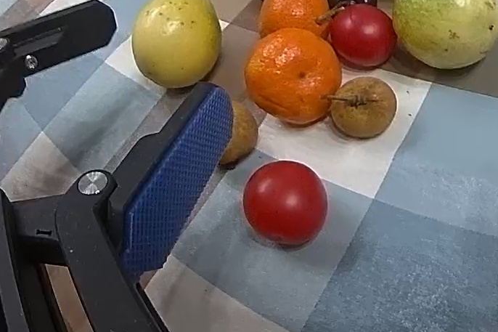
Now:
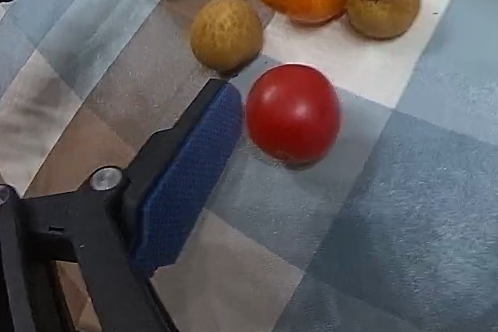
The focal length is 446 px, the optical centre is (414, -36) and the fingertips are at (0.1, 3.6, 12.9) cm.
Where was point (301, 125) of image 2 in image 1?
[292, 212]
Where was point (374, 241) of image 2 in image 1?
[357, 310]
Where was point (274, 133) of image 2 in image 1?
[269, 219]
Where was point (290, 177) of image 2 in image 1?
[282, 256]
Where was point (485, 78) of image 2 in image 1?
[454, 171]
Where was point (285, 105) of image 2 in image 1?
[278, 196]
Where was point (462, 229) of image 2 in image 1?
[435, 299]
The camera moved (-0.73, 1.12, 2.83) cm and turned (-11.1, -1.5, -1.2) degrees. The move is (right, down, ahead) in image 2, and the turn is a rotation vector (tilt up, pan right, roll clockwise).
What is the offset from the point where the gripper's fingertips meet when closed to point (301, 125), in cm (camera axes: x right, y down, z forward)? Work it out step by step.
Same point in image 1: (292, 212)
Lens distortion: too large to triangulate
Depth by eye ≈ 14.5 cm
Right of the camera ≈ -3.9 cm
Down from the camera ≈ 5.6 cm
Offset = (right, down, depth) - fingertips = (-3.9, 5.6, 14.5) - (0.1, 3.6, 12.9) = (-4.0, 2.0, 1.6) cm
Is that point where the fingertips would close? no
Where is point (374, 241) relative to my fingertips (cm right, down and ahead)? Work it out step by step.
Same point in image 1: (357, 310)
Lens distortion: too large to triangulate
Depth by eye ≈ 14.1 cm
Right of the camera ≈ -1.5 cm
Down from the camera ≈ 10.2 cm
Offset = (right, down, depth) - fingertips = (-1.5, 10.2, 14.1) - (0.1, 3.6, 12.9) = (-1.6, 6.6, 1.2) cm
Is that point where the fingertips would close? no
